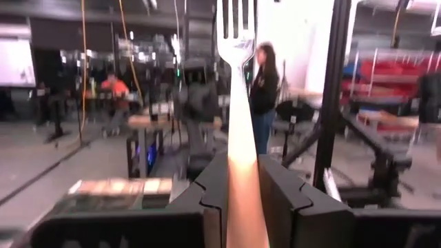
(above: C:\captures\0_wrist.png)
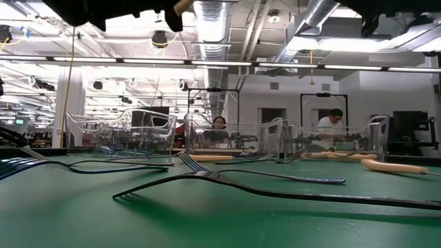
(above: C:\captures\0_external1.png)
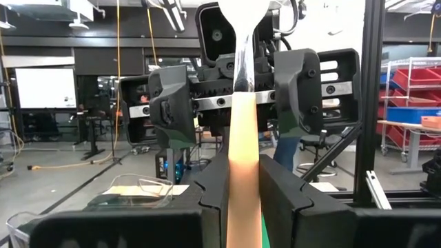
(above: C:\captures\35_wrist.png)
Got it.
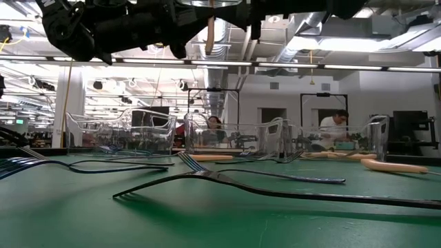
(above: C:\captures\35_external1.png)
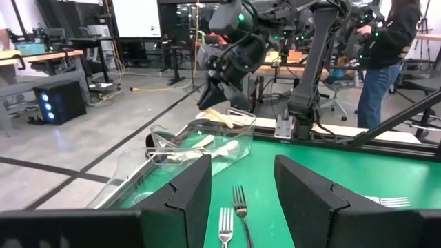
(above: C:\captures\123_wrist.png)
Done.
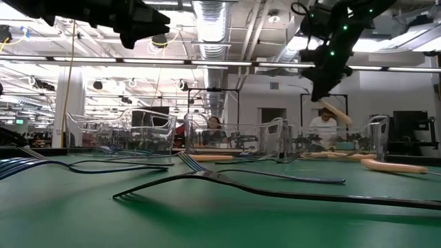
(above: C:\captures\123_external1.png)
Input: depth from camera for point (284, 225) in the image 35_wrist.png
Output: 0.07 metres
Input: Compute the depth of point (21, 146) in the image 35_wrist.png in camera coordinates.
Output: 3.92 metres
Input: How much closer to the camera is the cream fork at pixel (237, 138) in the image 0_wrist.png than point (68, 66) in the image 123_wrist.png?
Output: 2.96 metres
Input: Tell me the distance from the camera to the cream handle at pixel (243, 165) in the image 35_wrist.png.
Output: 0.10 metres
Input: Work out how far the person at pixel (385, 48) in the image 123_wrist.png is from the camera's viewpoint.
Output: 1.57 metres
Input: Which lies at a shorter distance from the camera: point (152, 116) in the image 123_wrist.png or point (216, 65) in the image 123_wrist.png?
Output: Point (216, 65) in the image 123_wrist.png
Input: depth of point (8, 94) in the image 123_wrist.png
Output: 2.34 metres
